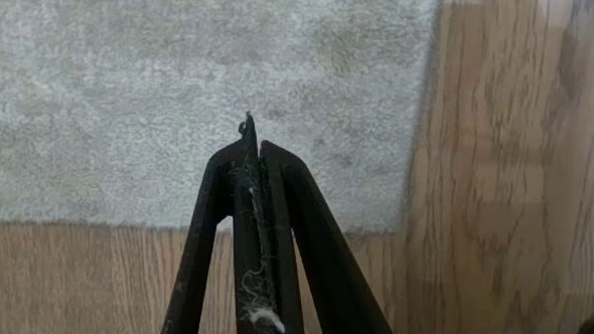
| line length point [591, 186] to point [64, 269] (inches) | 16.6 |
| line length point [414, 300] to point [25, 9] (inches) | 15.0 |
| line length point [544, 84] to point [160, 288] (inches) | 13.1 |
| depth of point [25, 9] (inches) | 17.0 |
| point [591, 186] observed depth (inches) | 21.3 |
